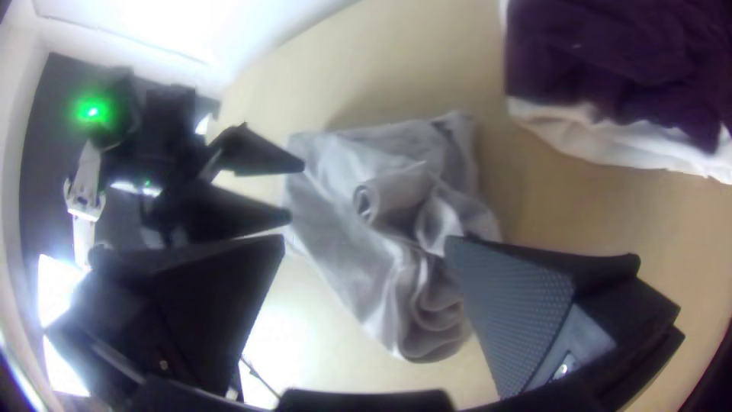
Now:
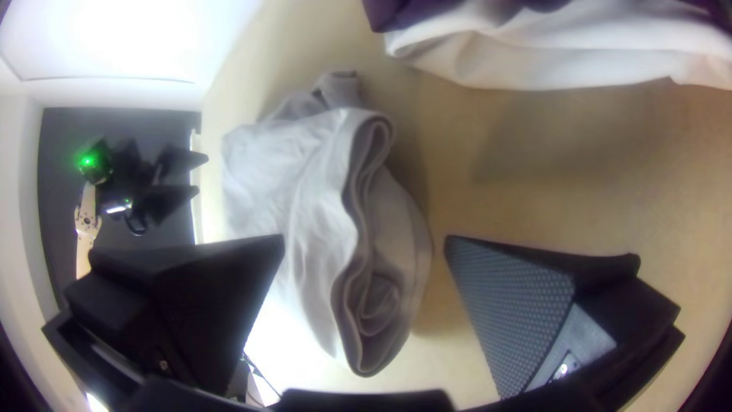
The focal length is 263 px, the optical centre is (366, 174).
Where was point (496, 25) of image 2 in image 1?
[591, 123]
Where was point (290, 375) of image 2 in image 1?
[311, 379]
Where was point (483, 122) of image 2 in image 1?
[567, 177]
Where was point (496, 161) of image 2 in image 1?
[572, 202]
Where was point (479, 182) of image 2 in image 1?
[560, 214]
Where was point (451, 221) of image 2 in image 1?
[538, 238]
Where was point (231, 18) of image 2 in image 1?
[275, 14]
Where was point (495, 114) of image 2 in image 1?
[575, 173]
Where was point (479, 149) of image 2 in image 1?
[562, 193]
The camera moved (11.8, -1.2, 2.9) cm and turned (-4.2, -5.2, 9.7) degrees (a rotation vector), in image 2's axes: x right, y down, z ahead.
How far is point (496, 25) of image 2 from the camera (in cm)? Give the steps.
Match in image 1: (591, 123)
Lens distortion: too large to triangulate
Depth by eye ~ 9.2 cm
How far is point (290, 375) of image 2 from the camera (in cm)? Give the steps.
Match in image 1: (311, 379)
Lens distortion: too large to triangulate
Depth by eye ~ 31.2 cm
